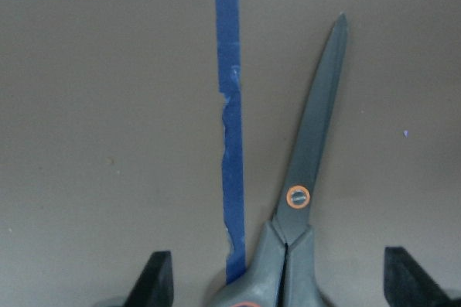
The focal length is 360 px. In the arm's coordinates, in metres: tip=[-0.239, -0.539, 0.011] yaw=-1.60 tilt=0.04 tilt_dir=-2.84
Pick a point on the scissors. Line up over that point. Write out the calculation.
Scissors: pixel (279, 282)
Going straight down, the gripper lands at: (274, 249)
Offset right in the image ≈ 0.002 m
Offset up in the image ≈ -0.017 m
Image right, in the arm's axes = (cos(yaw), sin(yaw)) = (cos(-1.60), sin(-1.60)) = (-0.029, -1.000)
Image up, in the arm's axes = (-sin(yaw), cos(yaw)) = (1.000, -0.029)
Move = offset right × image right + offset up × image up = 0.002 × (-0.029, -1.000) + (-0.017) × (1.000, -0.029) = (-0.017, -0.002) m
New position = tip + move = (-0.239, -0.539) + (-0.017, -0.002) = (-0.256, -0.541) m
Distance to move = √((-0.017)² + (-0.002)²) = 0.017 m
Lined up before moving (within 0.02 m)? 0.017 < 0.02, so yes
